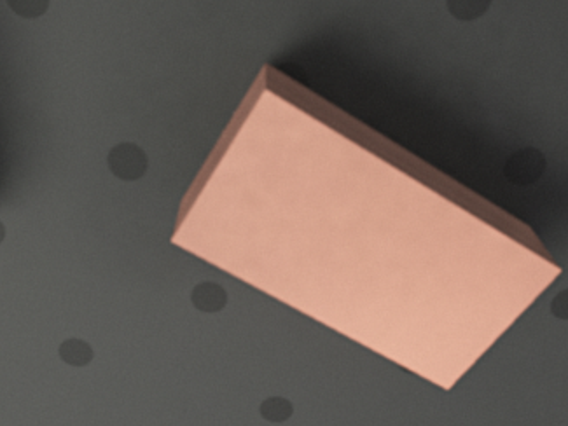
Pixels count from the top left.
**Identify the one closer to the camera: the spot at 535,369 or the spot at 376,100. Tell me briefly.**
The spot at 376,100.

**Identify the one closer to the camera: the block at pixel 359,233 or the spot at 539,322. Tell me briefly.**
The block at pixel 359,233.

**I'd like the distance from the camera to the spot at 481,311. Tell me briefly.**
The depth is 120 mm.

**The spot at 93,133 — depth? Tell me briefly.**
Maybe 123 mm.

